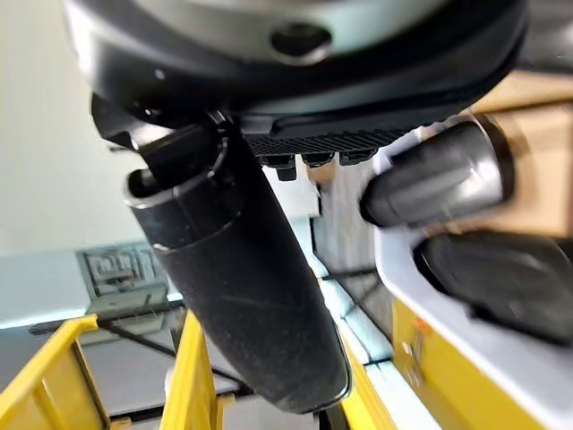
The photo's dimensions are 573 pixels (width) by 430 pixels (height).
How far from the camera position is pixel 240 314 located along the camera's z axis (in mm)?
76

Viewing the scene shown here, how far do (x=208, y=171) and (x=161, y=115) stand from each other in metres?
0.015

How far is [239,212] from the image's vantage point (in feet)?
0.216

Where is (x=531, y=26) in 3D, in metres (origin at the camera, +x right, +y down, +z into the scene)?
(0.275, -0.220, 0.294)

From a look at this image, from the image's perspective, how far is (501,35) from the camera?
46 mm

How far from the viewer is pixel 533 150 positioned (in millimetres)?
337

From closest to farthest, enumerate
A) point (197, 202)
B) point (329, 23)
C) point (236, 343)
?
point (329, 23)
point (197, 202)
point (236, 343)

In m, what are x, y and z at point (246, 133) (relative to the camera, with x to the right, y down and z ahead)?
(-0.010, -0.022, 0.068)

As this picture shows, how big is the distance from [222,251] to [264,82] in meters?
0.038

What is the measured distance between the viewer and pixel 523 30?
5.0 cm

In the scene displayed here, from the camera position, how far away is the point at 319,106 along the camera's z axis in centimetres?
5.7

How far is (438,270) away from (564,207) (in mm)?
219

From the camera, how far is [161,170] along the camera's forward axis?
0.204 ft

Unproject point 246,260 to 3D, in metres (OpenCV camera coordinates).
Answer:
(-0.010, 0.009, 0.069)

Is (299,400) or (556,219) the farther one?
(556,219)

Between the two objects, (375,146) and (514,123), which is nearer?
(375,146)

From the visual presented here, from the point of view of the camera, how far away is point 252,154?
68mm

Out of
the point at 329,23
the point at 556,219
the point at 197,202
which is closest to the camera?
the point at 329,23

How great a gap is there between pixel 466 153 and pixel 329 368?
404mm

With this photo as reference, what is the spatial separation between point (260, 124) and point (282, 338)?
0.062m

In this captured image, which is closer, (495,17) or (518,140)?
(495,17)

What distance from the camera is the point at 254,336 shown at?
0.081m

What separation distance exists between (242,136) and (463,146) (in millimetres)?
426
